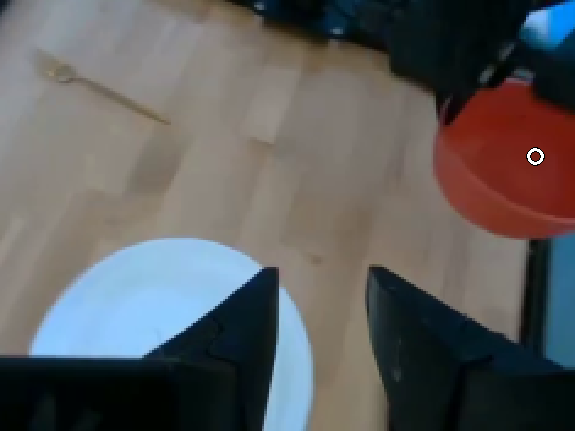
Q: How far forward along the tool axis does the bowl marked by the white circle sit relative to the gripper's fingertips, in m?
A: 0.246 m.
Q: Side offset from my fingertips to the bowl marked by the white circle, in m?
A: Right by 0.217 m.
